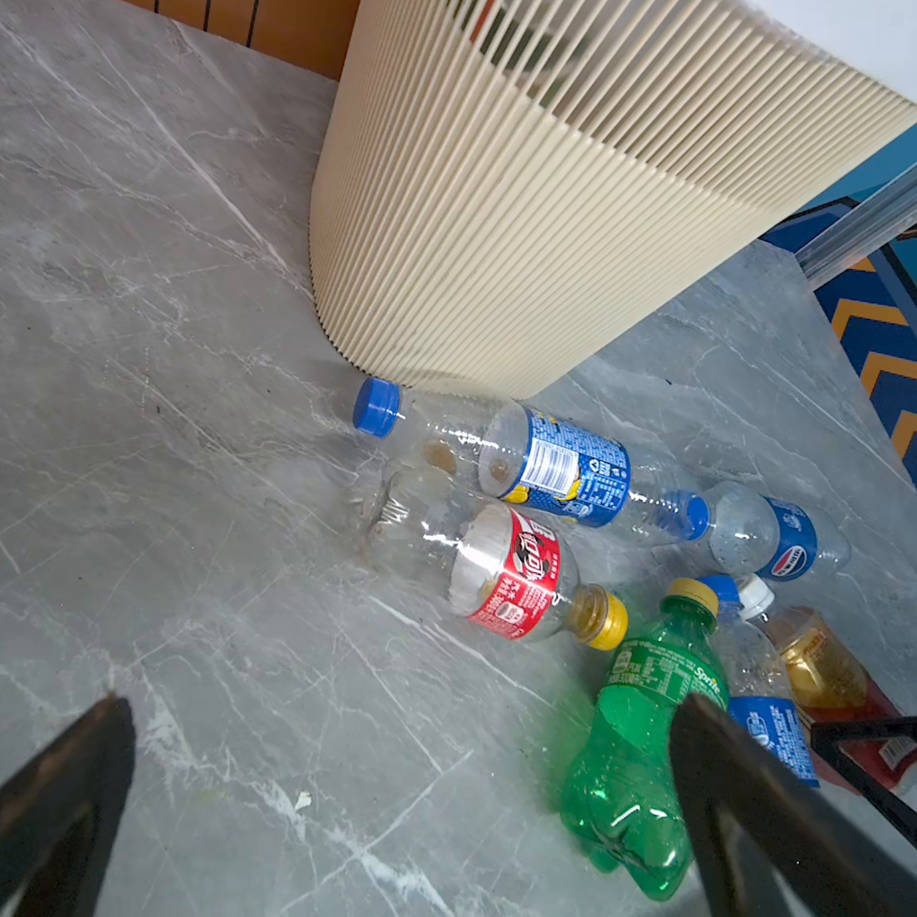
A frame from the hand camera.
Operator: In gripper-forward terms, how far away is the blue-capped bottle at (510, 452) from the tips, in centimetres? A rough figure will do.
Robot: 22 cm
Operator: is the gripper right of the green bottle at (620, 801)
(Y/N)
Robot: N
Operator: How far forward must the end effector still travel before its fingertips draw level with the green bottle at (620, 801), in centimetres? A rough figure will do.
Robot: 10 cm
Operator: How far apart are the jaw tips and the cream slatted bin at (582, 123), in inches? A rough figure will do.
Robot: 8 in
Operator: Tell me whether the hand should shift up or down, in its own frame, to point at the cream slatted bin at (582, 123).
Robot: up
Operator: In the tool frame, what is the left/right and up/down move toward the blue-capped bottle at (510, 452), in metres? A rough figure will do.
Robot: right: 0.06 m, down: 0.08 m
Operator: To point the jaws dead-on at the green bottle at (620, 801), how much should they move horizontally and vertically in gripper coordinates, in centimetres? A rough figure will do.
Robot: right: 11 cm, down: 19 cm
